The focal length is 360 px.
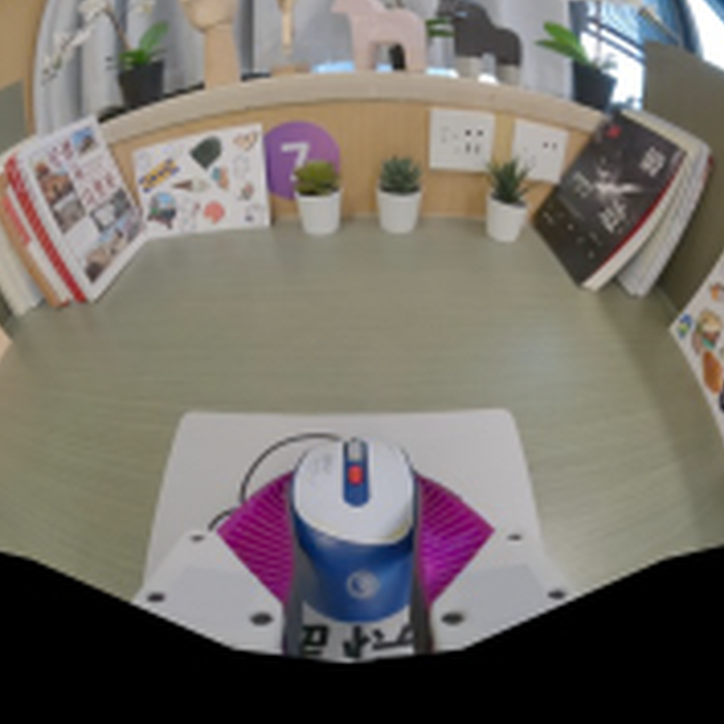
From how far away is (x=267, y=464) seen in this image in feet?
0.768

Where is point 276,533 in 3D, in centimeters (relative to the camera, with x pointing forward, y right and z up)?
(10.0, -2.6, -5.4)

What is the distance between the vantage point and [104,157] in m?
0.351

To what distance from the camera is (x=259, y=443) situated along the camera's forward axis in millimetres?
245

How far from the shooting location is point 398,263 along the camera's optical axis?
0.396m

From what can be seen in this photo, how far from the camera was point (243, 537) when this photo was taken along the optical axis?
9.6 centimetres

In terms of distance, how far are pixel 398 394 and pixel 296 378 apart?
0.083m

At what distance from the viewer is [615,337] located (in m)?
0.316

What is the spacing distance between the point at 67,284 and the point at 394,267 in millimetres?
426

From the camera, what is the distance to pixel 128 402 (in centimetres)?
26.5

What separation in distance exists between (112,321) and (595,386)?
50.9 cm

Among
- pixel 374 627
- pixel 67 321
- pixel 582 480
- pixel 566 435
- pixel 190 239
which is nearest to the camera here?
pixel 374 627

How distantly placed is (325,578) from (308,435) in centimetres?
14.3

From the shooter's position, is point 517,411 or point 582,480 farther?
point 517,411

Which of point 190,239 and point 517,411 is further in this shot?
point 190,239

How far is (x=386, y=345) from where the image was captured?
1.021 feet

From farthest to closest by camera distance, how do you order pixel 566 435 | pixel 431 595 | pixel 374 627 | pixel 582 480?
pixel 566 435 > pixel 582 480 > pixel 374 627 > pixel 431 595

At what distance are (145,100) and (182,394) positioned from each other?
1.572 ft

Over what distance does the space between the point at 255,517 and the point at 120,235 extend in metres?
0.489

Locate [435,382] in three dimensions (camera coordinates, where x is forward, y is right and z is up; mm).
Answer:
(283, 59, -17)

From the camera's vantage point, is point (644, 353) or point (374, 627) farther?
point (644, 353)

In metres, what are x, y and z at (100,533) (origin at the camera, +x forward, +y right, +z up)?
(0.183, -0.188, -0.131)

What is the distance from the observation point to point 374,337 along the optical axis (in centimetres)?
31.7
